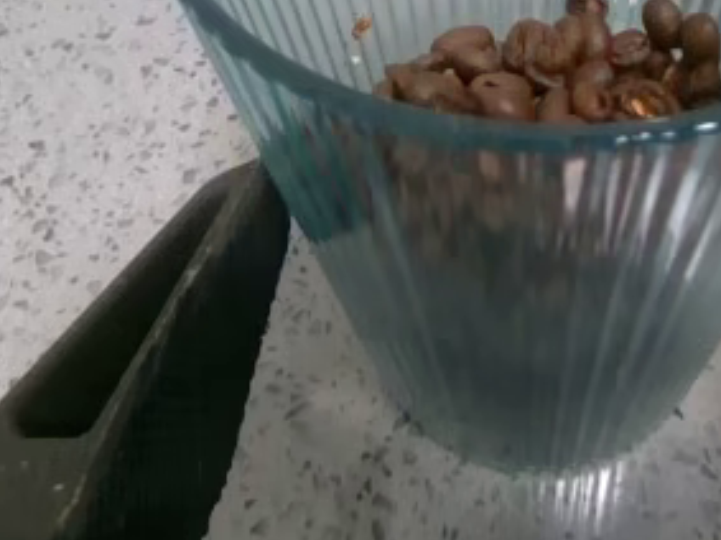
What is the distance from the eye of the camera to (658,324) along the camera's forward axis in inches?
3.79

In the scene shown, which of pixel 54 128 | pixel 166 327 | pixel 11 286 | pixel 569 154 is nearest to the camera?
pixel 569 154

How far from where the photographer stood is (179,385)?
0.304ft

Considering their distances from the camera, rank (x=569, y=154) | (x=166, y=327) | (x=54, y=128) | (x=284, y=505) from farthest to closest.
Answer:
1. (x=54, y=128)
2. (x=284, y=505)
3. (x=166, y=327)
4. (x=569, y=154)

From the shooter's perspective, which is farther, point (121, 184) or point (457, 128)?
point (121, 184)

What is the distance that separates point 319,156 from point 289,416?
0.10 metres

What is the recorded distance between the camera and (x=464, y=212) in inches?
3.02

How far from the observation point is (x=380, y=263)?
95 mm

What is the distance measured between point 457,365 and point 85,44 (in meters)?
0.17

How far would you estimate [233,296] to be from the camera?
107 mm

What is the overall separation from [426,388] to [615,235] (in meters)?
0.06

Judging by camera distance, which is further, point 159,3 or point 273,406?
point 159,3

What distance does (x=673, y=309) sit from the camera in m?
0.09

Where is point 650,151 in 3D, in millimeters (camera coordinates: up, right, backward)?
(10, 24, -65)

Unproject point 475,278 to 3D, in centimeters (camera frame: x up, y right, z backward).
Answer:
(-0.1, 1.2, -8.8)

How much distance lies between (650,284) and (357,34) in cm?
7.4

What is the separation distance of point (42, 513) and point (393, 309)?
46mm

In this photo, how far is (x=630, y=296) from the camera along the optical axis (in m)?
0.09

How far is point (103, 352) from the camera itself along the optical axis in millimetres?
91

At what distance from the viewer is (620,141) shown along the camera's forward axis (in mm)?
64

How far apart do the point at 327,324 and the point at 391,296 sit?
79mm

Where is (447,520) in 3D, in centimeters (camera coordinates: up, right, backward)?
(-4.6, 1.7, -15.4)
